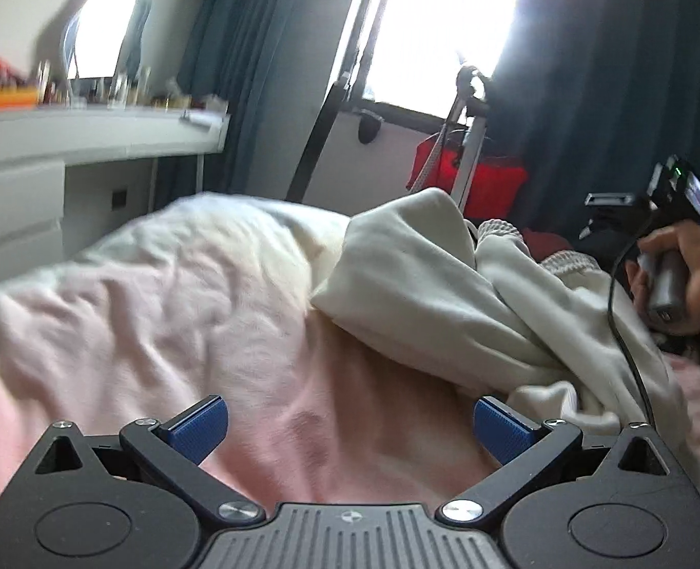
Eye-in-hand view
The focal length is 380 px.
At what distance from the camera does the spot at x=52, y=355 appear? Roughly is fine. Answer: 17 centimeters
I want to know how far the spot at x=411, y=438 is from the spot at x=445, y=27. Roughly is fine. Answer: 173 centimeters
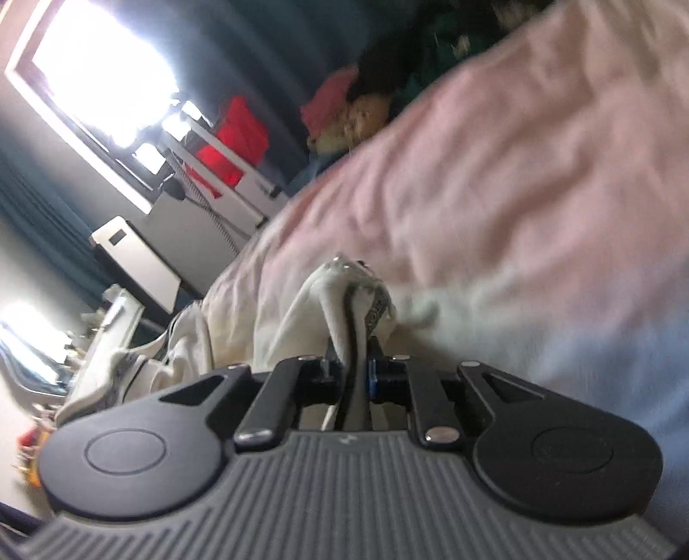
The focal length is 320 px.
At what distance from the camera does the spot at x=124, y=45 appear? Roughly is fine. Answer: 87 centimeters
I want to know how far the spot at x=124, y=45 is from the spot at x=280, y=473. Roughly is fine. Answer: 167 centimeters
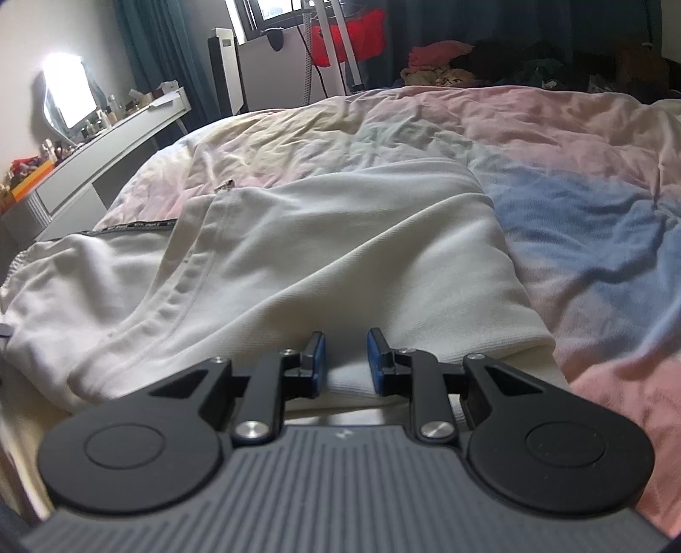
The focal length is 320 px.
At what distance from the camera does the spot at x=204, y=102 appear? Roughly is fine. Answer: 177 centimeters
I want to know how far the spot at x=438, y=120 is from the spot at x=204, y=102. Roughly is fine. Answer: 196 centimeters
